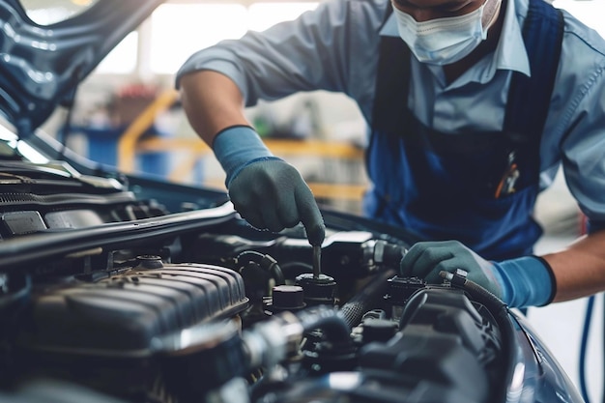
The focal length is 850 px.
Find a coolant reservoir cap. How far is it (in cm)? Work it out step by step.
Position in the image: (317, 288)
Edges: (296, 278), (335, 297)
Size in the image = √((335 - 296)² + (297 - 278)²) = 43 px
Real size ≈ 5.7 cm
Depth = focal length · real size / size in the image = 850 · 5.7 / 43 = 112.7 cm
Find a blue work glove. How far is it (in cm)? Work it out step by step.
Position in the image: (483, 272)
Edges: (406, 254), (555, 289)
Size in the image = √((555 - 406)² + (289 - 254)²) = 153 px
Real size ≈ 23.0 cm
Depth = focal length · real size / size in the image = 850 · 23.0 / 153 = 127.8 cm
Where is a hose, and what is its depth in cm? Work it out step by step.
Position in the image: (365, 298)
Edges: (345, 321), (392, 270)
Size in the image = √((392 - 345)² + (321 - 270)²) = 69 px
Real size ≈ 9.5 cm
Depth = focal length · real size / size in the image = 850 · 9.5 / 69 = 117.0 cm
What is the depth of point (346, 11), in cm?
155.5
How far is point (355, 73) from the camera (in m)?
1.546
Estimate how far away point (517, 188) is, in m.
1.469
